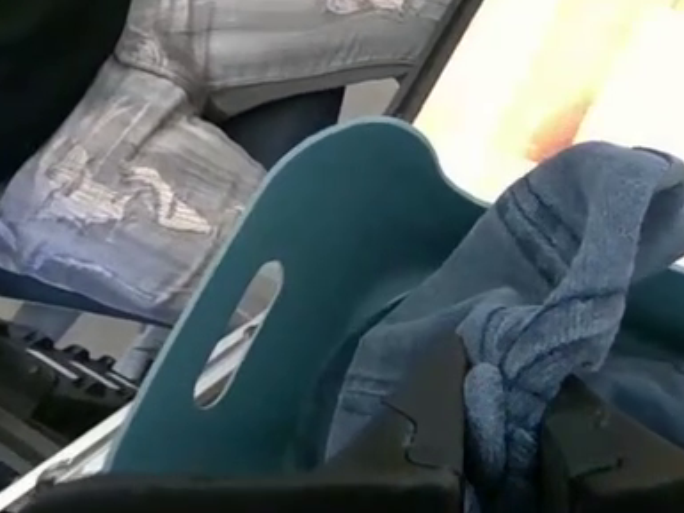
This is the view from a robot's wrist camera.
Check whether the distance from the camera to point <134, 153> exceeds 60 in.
no
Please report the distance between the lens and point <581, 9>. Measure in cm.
roughly 34.3 cm
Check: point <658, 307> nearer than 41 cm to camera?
yes
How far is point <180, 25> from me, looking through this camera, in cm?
roughly 62.9 cm
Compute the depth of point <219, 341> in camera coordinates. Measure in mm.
roughly 223 mm
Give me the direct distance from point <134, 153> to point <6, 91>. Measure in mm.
roughly 120 mm
